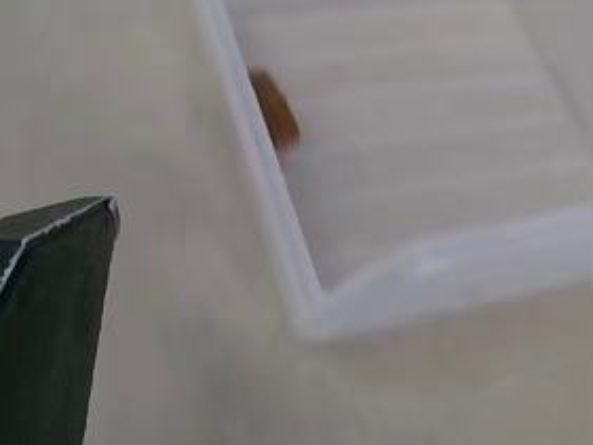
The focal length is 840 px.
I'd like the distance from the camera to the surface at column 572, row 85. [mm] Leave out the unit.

223

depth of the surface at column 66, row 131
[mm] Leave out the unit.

179

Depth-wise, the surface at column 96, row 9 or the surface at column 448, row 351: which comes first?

surface at column 448, row 351

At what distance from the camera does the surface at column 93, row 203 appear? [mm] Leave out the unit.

99

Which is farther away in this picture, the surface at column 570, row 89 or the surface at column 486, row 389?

surface at column 570, row 89

